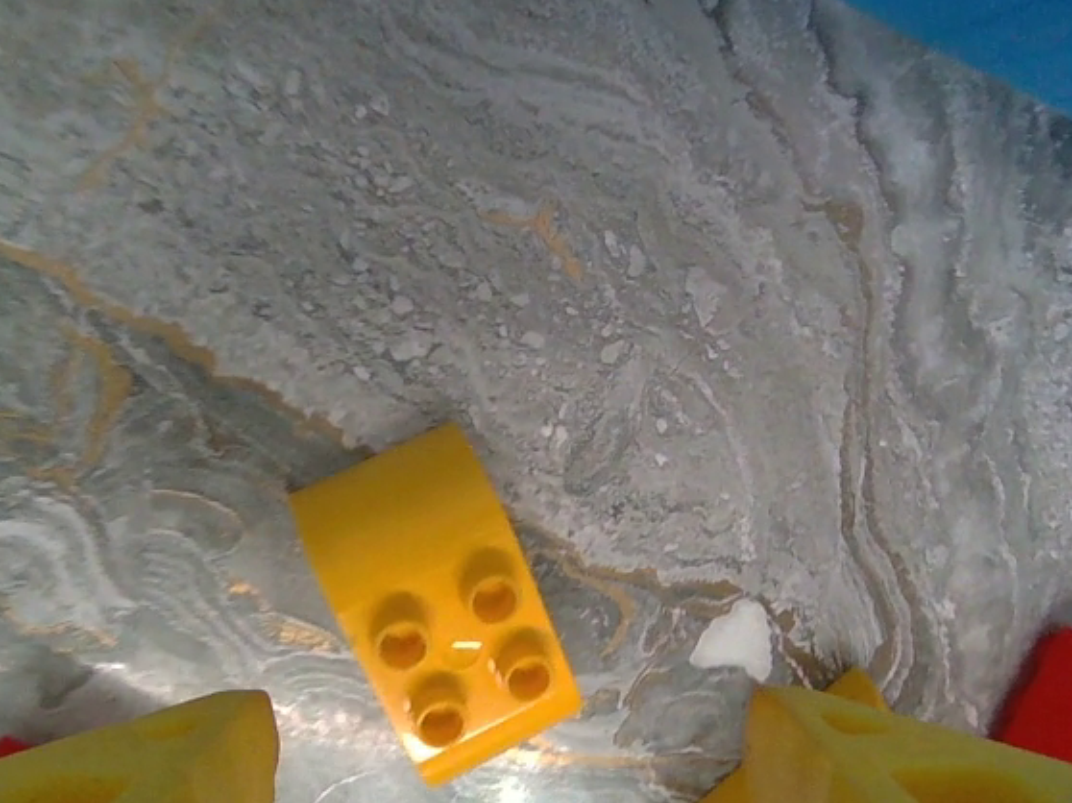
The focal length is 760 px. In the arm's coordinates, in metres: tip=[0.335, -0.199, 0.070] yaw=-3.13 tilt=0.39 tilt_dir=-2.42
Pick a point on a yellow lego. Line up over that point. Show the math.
Yellow lego: at (425, 581)
Spot straight below the gripper: (448, 625)
Error right in the image ≈ -0.004 m
Error up in the image ≈ 0.008 m
Image right, in the arm's axes = (cos(yaw), sin(yaw)) = (cos(-3.13), sin(-3.13)) = (-1.000, -0.012)
Image up, in the arm's axes = (-sin(yaw), cos(yaw)) = (0.012, -1.000)
Move = error right * image right + error up * image up = -0.004 * (-1.000, -0.012) + 0.008 * (0.012, -1.000) = (0.004, -0.008) m
New position = tip + move = (0.335, -0.199) + (0.004, -0.008) = (0.339, -0.207) m
Distance to move = sqrt(0.004^2 + (-0.008)^2) = 0.009 m
Already lined up (within 0.02 m)? 0.009 < 0.02, so yes
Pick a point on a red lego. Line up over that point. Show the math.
Red lego: at (1053, 709)
Spot straight below the gripper: (448, 625)
Error right in the image ≈ 0.149 m
Error up in the image ≈ -0.045 m
Image right, in the arm's axes = (cos(yaw), sin(yaw)) = (cos(-3.13), sin(-3.13)) = (-1.000, -0.012)
Image up, in the arm's axes = (-sin(yaw), cos(yaw)) = (0.012, -1.000)
Move = error right * image right + error up * image up = 0.149 * (-1.000, -0.012) + (-0.045) * (0.012, -1.000) = (-0.150, 0.043) m
New position = tip + move = (0.335, -0.199) + (-0.150, 0.043) = (0.185, -0.156) m
Distance to move = sqrt((-0.150)^2 + 0.043^2) = 0.156 m
Already lined up (within 0.02 m)? 0.156 >= 0.02, so no
